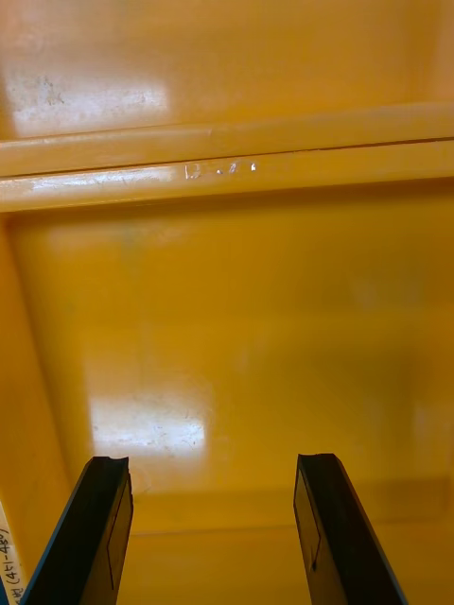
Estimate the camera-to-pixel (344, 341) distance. 25.6 cm
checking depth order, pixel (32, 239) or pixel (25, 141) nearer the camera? pixel (25, 141)
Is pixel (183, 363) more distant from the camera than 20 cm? yes
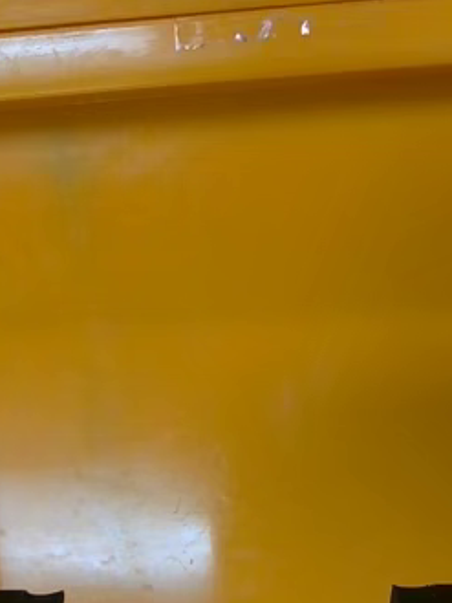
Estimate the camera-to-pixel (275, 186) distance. 23.7 cm
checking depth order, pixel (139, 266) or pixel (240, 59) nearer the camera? pixel (240, 59)
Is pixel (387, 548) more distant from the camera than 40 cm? no
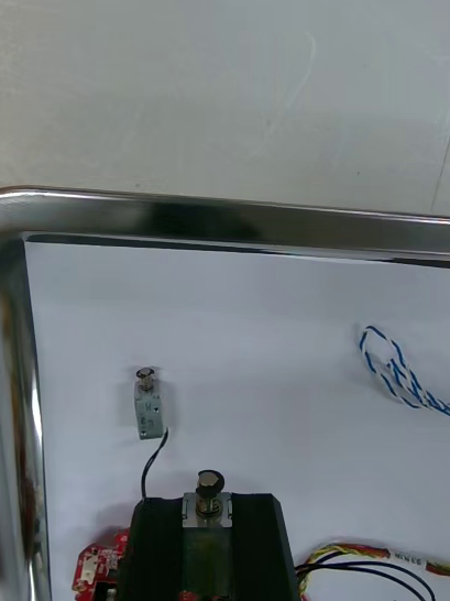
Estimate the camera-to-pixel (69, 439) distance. 17.5 cm
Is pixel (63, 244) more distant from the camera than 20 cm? no
